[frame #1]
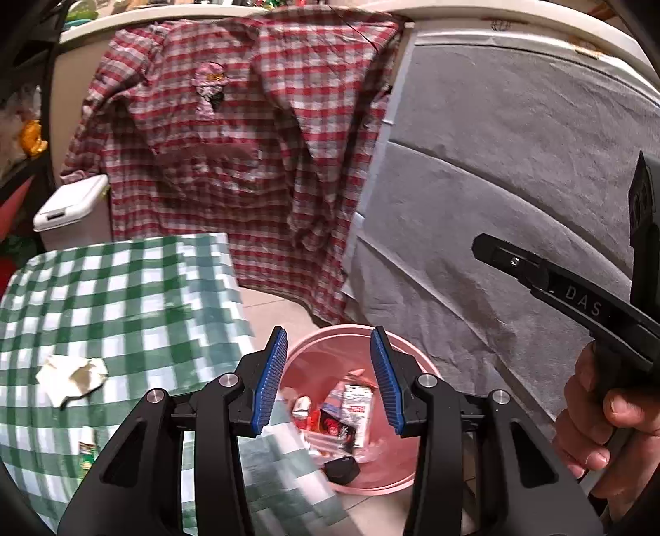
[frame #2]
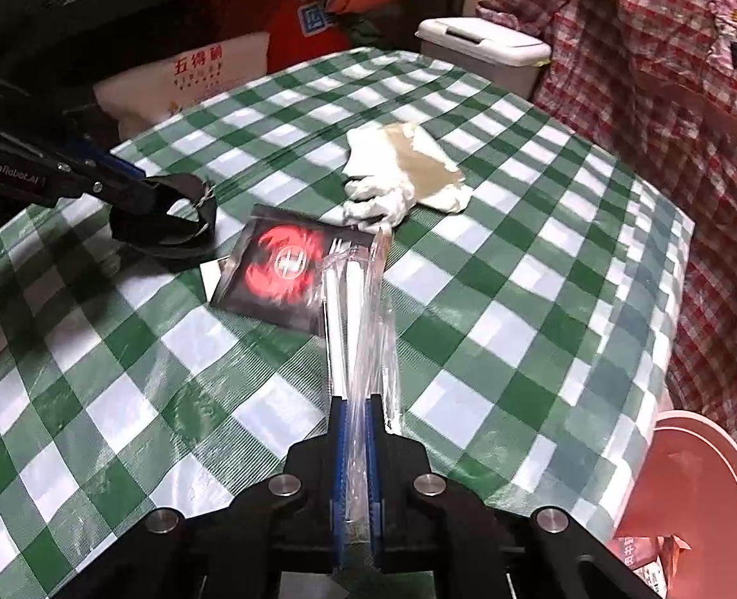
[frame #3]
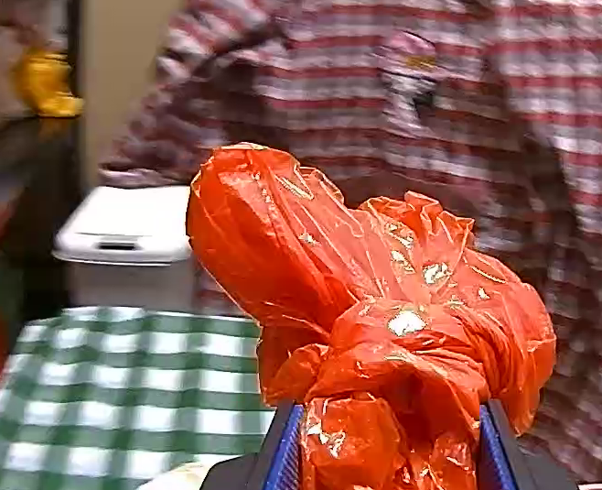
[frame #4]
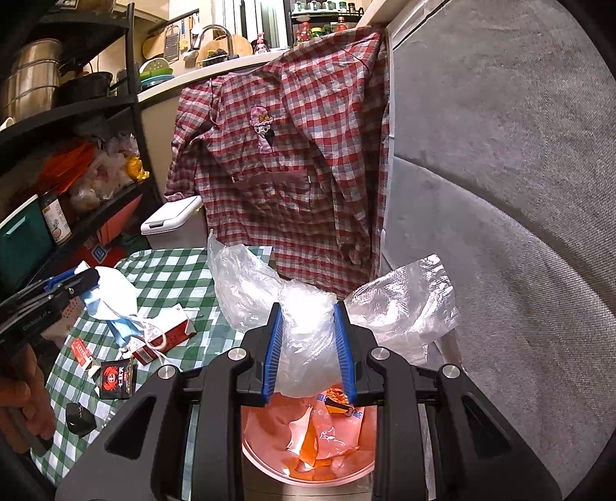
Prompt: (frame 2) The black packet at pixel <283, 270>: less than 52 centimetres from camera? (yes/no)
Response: yes

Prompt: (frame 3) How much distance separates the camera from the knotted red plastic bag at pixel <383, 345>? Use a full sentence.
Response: Relative to the camera, the knotted red plastic bag at pixel <383, 345> sits at a depth of 11.6 centimetres.

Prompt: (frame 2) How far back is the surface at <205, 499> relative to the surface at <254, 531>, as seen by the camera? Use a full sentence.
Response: Measured from the camera, the surface at <205, 499> sits behind the surface at <254, 531> by 8.3 centimetres.

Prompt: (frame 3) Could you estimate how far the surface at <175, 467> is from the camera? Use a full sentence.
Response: The surface at <175, 467> sits 44.4 centimetres from the camera.

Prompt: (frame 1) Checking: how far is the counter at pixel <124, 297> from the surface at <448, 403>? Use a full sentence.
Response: Going straight from the counter at pixel <124, 297> to the surface at <448, 403> covers 37.8 centimetres.

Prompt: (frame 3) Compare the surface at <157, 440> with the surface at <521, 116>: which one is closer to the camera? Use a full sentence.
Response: From the camera's viewpoint, the closer of the surface at <157, 440> and the surface at <521, 116> is the surface at <157, 440>.

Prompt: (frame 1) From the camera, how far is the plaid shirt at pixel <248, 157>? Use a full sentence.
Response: The range from the camera to the plaid shirt at pixel <248, 157> is 52.0 centimetres.

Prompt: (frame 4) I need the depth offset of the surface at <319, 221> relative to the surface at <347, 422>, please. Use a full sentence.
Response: Behind the surface at <347, 422>, at a greater camera distance, sits the surface at <319, 221>, by 31.1 centimetres.

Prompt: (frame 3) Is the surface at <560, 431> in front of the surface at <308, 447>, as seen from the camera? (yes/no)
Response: no

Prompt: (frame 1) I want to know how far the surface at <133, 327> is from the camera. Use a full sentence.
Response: The surface at <133, 327> is at a depth of 23.8 centimetres.

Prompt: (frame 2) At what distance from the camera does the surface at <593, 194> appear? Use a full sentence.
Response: The surface at <593, 194> appears at a camera distance of 32.2 centimetres.

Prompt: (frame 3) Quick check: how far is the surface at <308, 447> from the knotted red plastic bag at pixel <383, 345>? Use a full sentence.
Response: Measured point to point, the surface at <308, 447> and the knotted red plastic bag at pixel <383, 345> are 2.7 centimetres apart.

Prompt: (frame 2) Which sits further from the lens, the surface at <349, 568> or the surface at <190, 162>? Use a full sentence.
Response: Measured from the camera, the farther of the surface at <190, 162> and the surface at <349, 568> is the surface at <190, 162>.

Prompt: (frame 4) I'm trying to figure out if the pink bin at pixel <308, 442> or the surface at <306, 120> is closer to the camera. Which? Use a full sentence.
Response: Between the pink bin at pixel <308, 442> and the surface at <306, 120>, the one closer to the camera is the pink bin at pixel <308, 442>.

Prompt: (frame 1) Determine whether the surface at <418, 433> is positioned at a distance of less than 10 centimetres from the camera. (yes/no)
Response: yes

